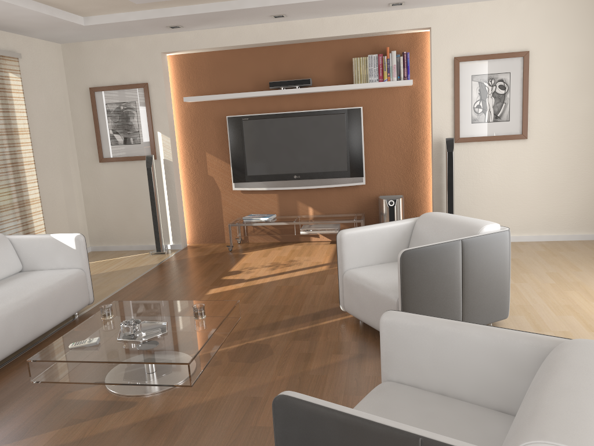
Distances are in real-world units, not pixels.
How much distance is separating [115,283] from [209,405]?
2688 mm

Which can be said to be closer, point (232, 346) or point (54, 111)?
point (232, 346)

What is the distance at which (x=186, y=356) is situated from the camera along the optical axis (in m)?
2.61

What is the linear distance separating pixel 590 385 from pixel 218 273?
162 inches

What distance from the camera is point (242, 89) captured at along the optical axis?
605 cm

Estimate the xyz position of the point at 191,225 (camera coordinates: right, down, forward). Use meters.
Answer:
(-1.33, 0.03, 6.50)

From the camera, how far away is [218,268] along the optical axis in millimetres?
5328

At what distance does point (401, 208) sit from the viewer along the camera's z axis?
18.8 ft

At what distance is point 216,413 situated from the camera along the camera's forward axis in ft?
8.60

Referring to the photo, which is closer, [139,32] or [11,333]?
[11,333]

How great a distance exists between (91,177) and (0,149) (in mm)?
1365

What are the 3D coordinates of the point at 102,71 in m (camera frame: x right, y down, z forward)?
(-2.28, -1.78, 6.03)

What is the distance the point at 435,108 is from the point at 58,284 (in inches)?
159

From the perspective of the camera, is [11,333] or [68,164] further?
[68,164]

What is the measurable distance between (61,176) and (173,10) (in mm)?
2401

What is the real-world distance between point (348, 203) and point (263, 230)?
1064mm

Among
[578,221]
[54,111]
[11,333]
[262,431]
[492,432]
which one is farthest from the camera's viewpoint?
[54,111]

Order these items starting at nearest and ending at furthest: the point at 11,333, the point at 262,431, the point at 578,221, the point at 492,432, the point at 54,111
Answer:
the point at 492,432, the point at 262,431, the point at 11,333, the point at 578,221, the point at 54,111

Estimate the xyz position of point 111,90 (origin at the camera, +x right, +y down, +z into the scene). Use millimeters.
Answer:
(-2175, -1555, 6036)

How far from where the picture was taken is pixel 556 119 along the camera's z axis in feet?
17.5

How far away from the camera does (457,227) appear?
346 cm

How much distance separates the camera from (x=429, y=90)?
571cm

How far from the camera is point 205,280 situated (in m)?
4.93
